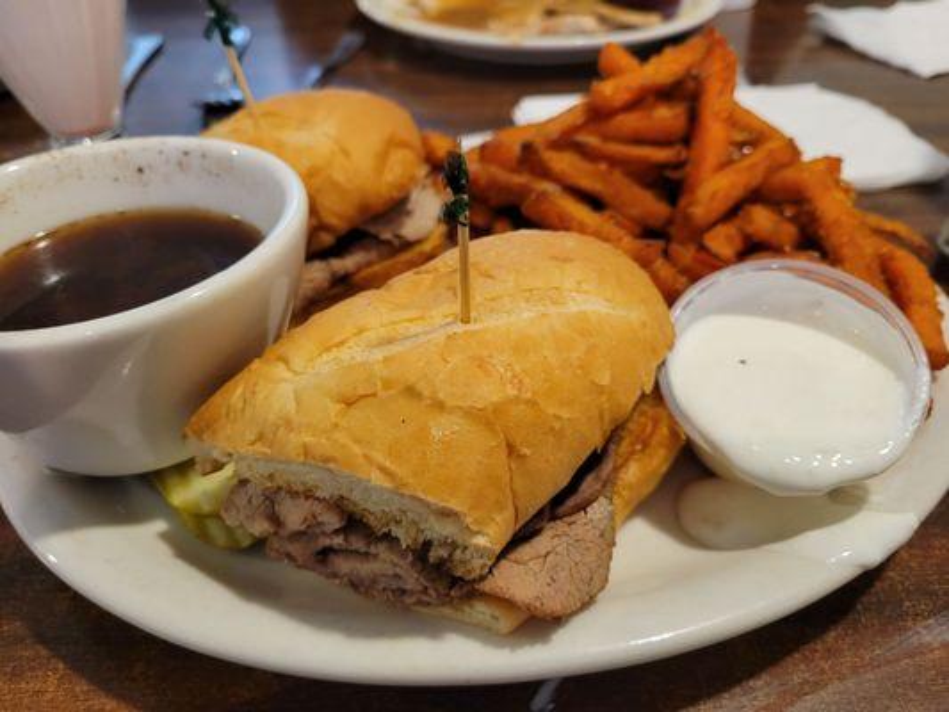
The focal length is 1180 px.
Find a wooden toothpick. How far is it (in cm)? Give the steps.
Pixel: (462, 228)
Edges: (454, 152), (467, 323)
Apparent size = √((467 − 454)² + (323 − 152)²) = 171 px
Actual size ≈ 3.9 cm
Depth = focal length × actual size / apparent size = 1180 × 3.9 / 171 = 26.9 cm
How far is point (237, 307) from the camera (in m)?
0.298
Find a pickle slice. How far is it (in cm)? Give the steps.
Pixel: (202, 502)
Edges: (170, 467), (243, 547)
Apparent size = √((243 − 170)² + (547 − 467)²) = 108 px
Actual size ≈ 2.8 cm
Depth = focal length × actual size / apparent size = 1180 × 2.8 / 108 = 30.6 cm
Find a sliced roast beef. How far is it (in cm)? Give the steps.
Pixel: (410, 575)
Edges: (221, 515), (606, 568)
Apparent size = √((606 − 221)² + (568 − 515)²) = 389 px
Actual size ≈ 9.4 cm
Depth = focal length × actual size / apparent size = 1180 × 9.4 / 389 = 28.5 cm
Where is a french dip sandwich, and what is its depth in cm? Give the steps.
Pixel: (458, 431)
Edges: (223, 506), (661, 360)
Apparent size = √((661 − 223)² + (506 − 360)²) = 462 px
Actual size ≈ 11.3 cm
Depth = focal length × actual size / apparent size = 1180 × 11.3 / 462 = 28.9 cm
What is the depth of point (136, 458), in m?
0.310
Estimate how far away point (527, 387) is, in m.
0.286
